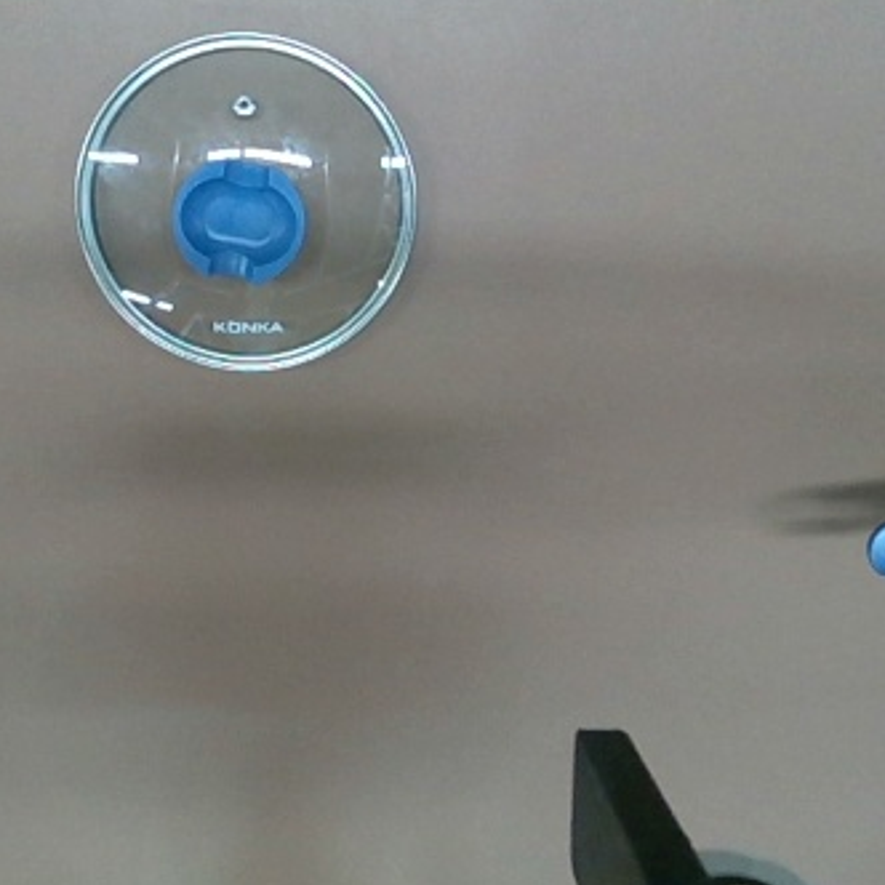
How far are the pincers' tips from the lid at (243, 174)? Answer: 33.4 centimeters
